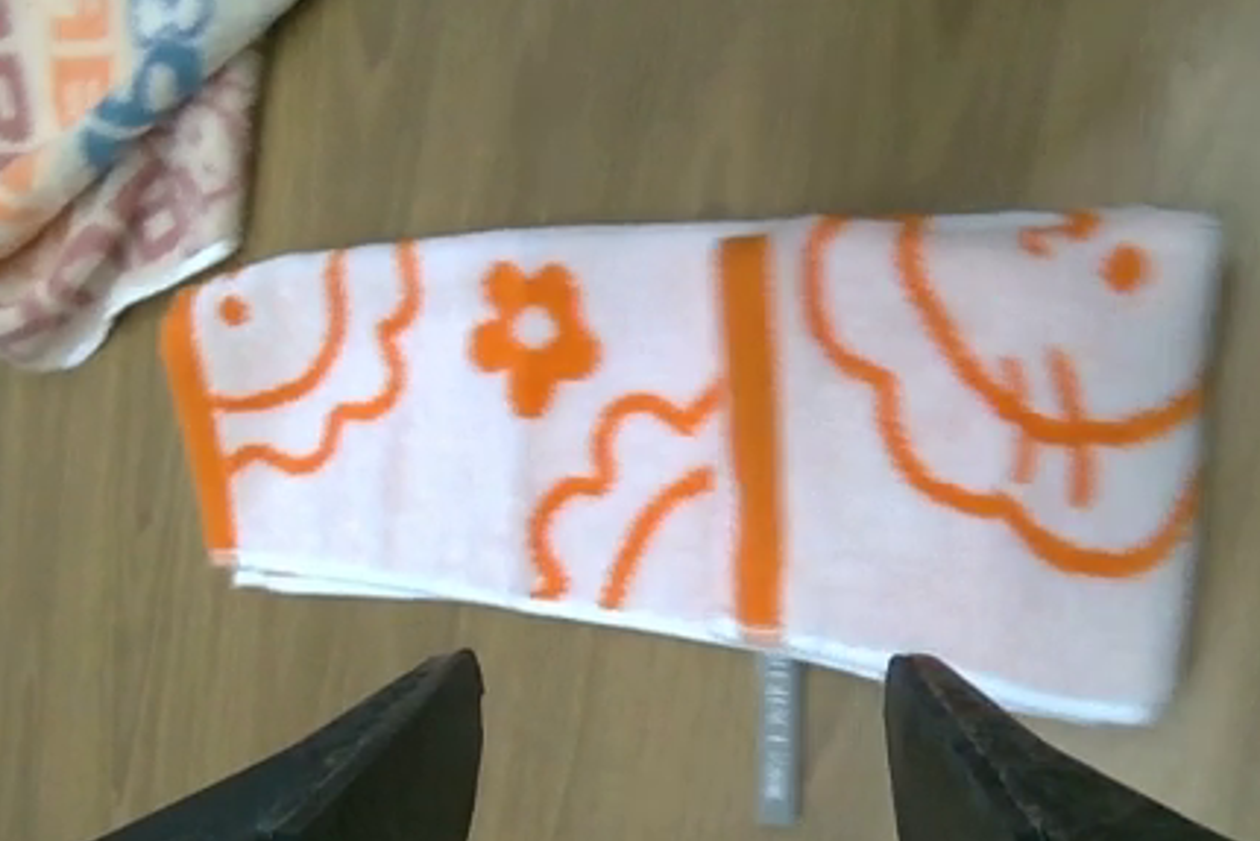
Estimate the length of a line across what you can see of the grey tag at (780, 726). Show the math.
Real size ≈ 5.0 cm
Edges: (780, 657), (780, 827)
Apparent size = 827 − 657 = 170 px
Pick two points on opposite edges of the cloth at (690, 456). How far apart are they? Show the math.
Real size ≈ 11.8 cm
Edges: (690, 227), (690, 637)
Apparent size = 637 − 227 = 410 px
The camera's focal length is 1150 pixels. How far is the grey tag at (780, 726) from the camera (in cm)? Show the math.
Distance from the camera = focal length × real size ÷ apparent size = 1150 × 5.0 ÷ 170 = 33.8 cm
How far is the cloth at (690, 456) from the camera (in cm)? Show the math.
Distance from the camera = focal length × real size ÷ apparent size = 1150 × 11.8 ÷ 410 = 33.1 cm
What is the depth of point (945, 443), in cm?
28.5
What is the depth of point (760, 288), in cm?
30.4
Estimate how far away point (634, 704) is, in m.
0.359
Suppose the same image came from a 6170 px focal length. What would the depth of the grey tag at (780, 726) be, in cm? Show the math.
Distance from the camera = focal length × real size ÷ apparent size = 6170 × 5.0 ÷ 170 = 181.5 cm
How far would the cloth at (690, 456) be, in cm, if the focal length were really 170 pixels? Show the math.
Distance from the camera = focal length × real size ÷ apparent size = 170 × 11.8 ÷ 410 = 4.9 cm
